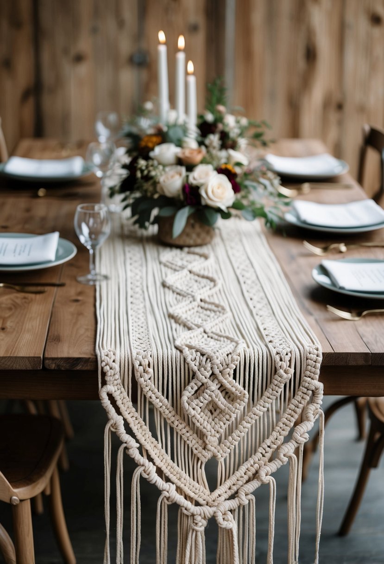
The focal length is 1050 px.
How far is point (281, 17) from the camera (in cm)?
375.7
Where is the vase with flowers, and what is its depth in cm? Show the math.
Position in the image: (195, 173)
Edge pixels: (111, 176), (271, 171)
Apparent span = √((271 - 111)² + (176 - 171)²) = 160 px
Physical span ≈ 35.3 cm
Depth = focal length × physical span / apparent span = 1050 × 35.3 / 160 = 231.7 cm
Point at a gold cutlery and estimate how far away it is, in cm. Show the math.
Position in the image: (310, 187)
Edge pixels: (279, 191), (352, 184)
Apparent span = √((352 - 279)² + (191 - 184)²) = 73 px
Physical span ≈ 19.0 cm
Depth = focal length × physical span / apparent span = 1050 × 19.0 / 73 = 273.3 cm
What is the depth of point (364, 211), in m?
2.465
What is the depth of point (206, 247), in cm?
231.2
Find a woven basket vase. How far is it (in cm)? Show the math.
Position in the image: (188, 233)
Edge pixels: (158, 230), (213, 234)
Apparent span = √((213 - 158)² + (234 - 230)²) = 55 px
Physical span ≈ 12.1 cm
Depth = focal length × physical span / apparent span = 1050 × 12.1 / 55 = 231.0 cm
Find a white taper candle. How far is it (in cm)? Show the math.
Position in the image: (162, 77)
Edge pixels: (161, 31), (164, 122)
Apparent span = √((164 - 161)² + (122 - 31)²) = 91 px
Physical span ≈ 22.7 cm
Depth = focal length × physical span / apparent span = 1050 × 22.7 / 91 = 261.9 cm
